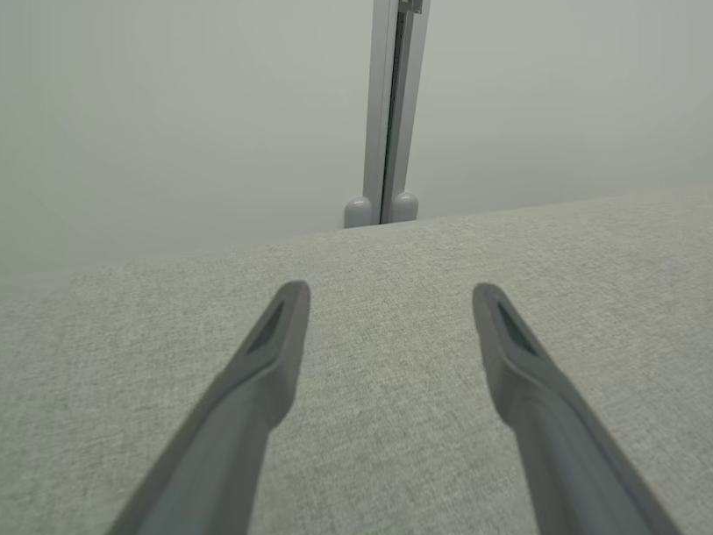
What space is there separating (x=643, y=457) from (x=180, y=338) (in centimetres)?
20.2

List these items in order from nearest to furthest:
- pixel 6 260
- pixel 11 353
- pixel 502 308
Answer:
pixel 502 308 < pixel 11 353 < pixel 6 260

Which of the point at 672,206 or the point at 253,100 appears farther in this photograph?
the point at 253,100

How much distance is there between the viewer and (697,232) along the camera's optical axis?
28.3cm

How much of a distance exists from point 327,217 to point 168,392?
1.432ft

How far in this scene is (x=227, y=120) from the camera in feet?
1.639

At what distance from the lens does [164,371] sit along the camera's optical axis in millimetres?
194

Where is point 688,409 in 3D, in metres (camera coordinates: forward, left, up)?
(0.163, -0.138, -0.059)

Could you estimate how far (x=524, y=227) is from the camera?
0.985 ft

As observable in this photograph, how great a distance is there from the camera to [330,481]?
148 mm

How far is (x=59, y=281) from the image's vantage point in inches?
10.04

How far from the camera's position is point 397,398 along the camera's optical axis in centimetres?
17.6

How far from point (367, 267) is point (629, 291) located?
5.92 inches

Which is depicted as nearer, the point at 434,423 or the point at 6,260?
the point at 434,423

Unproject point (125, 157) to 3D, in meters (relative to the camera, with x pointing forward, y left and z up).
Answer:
(0.495, 0.250, 0.121)

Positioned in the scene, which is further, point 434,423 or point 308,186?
point 308,186

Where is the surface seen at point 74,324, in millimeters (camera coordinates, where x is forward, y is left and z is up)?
(223, 136, -27)

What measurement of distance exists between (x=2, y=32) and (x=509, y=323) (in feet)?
1.726

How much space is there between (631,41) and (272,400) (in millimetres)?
728

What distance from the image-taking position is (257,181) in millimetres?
548

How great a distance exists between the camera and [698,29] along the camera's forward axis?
584 millimetres

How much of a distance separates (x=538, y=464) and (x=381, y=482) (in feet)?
0.306

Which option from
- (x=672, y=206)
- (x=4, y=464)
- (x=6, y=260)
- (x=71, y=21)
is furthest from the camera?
(x=6, y=260)
